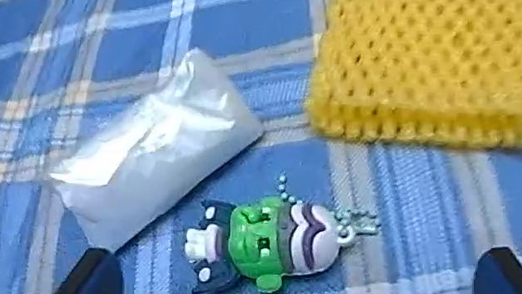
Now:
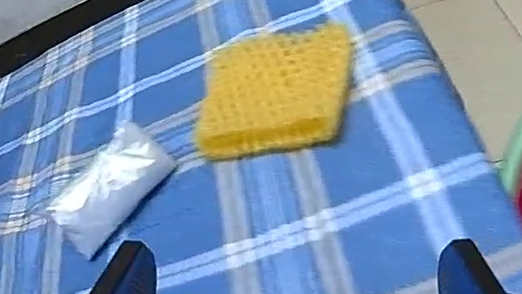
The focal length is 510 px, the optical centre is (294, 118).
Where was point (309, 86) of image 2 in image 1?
[494, 57]
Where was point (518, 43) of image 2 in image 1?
out of view
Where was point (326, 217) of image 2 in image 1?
hidden
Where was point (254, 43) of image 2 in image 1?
out of view
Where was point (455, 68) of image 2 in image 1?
hidden
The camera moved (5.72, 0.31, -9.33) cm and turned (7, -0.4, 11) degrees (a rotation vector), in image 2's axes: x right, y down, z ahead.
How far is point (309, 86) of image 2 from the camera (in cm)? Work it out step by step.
Same point in image 1: (494, 57)
Lens distortion: too large to triangulate
Depth by eye ≈ 25.1 cm
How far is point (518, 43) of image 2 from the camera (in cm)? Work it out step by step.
Same point in image 1: out of view, so can't triangulate
Depth by eye ≈ 100.9 cm
